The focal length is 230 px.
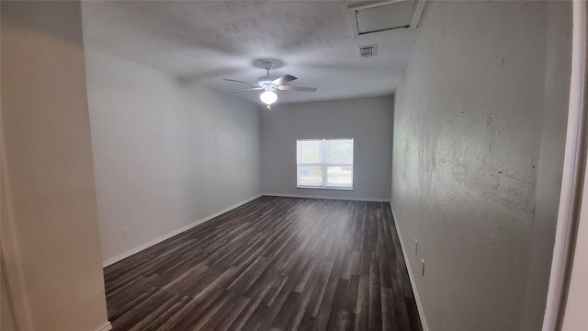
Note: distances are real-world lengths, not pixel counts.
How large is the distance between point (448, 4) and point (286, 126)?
5.13 metres

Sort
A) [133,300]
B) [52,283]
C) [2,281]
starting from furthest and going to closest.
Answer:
[133,300] → [52,283] → [2,281]

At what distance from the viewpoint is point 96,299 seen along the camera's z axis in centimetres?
170

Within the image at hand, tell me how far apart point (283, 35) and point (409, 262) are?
108 inches

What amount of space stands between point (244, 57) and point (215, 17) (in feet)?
2.97

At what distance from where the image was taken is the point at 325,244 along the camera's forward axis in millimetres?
3252

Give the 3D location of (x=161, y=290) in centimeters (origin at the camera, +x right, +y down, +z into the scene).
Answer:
(-130, 122, 222)

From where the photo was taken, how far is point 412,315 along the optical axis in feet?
6.03

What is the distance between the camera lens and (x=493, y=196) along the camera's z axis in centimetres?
78

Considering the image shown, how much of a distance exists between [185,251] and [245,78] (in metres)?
2.78

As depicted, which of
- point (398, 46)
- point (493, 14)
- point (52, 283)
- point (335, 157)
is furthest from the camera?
point (335, 157)

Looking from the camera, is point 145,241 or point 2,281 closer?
point 2,281

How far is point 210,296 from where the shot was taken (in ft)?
6.95

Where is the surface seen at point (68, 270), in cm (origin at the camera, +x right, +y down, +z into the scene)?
(-152, 71, 153)

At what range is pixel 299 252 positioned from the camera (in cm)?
300

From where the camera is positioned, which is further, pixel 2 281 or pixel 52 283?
pixel 52 283

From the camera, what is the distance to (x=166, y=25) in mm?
2104

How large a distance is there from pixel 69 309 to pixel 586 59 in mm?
2570

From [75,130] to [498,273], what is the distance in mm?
2367

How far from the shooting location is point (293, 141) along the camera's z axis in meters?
6.28

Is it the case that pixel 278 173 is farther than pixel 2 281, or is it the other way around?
pixel 278 173

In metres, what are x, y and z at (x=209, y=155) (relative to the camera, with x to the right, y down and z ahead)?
(-1.67, -0.19, 4.46)

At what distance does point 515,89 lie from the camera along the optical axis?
66 centimetres
